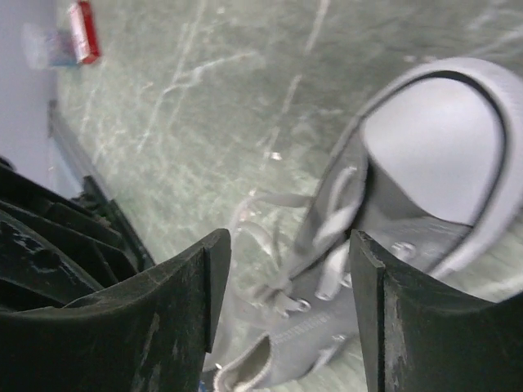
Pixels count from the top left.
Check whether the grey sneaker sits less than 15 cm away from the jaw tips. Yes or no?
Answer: yes
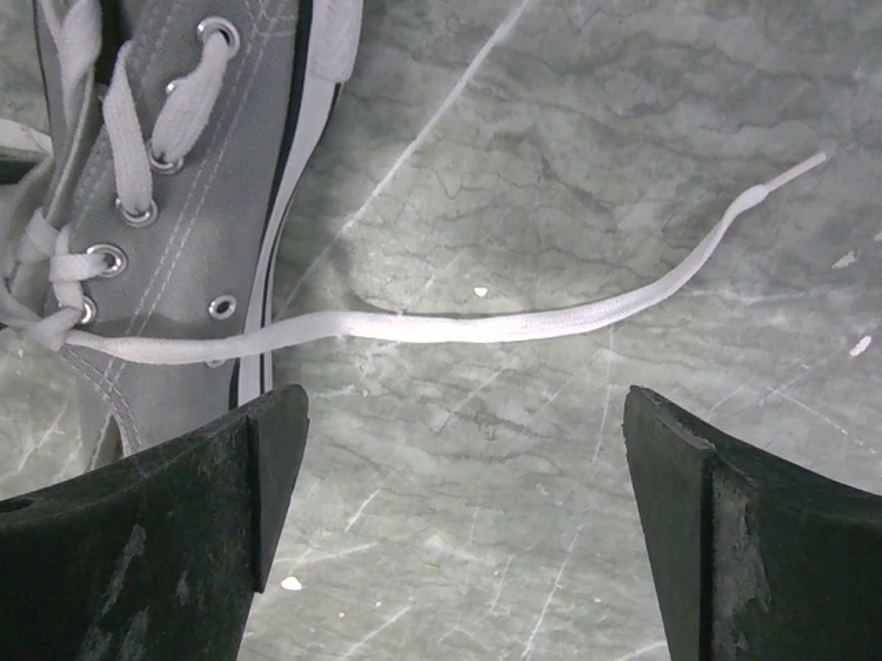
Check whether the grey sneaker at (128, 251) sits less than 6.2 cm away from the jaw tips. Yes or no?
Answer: no
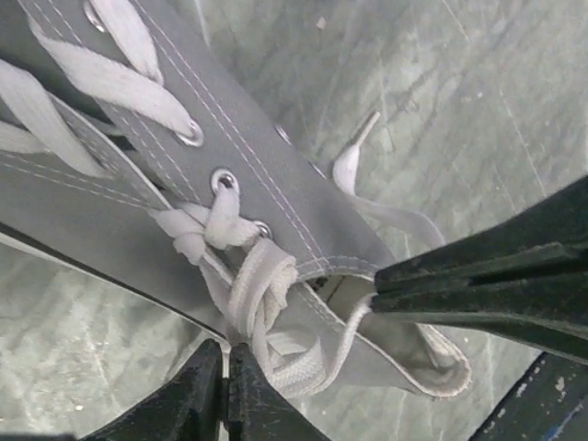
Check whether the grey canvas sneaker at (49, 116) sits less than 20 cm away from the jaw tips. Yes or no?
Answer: yes
